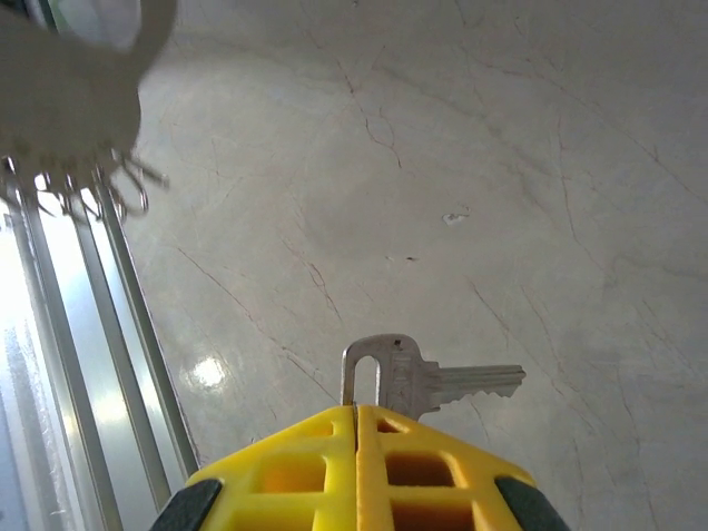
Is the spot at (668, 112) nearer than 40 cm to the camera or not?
yes
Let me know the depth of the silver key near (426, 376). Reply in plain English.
Approximately 10.1 cm.
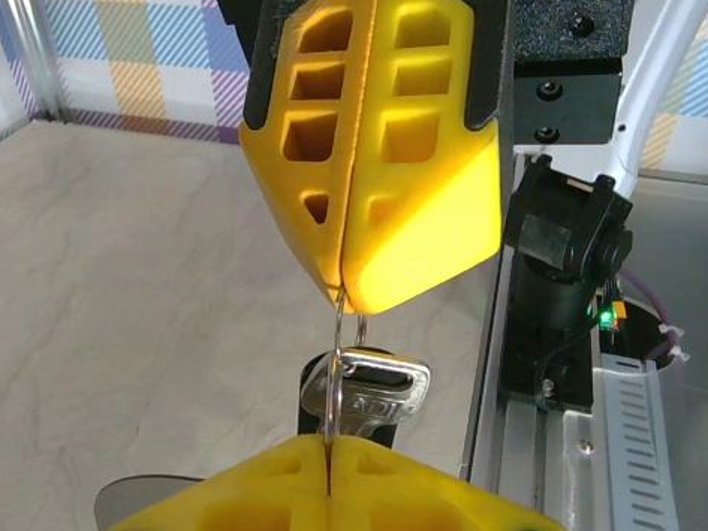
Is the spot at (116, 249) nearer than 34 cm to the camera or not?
no
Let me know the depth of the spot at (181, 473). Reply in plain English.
Approximately 41.0 cm.
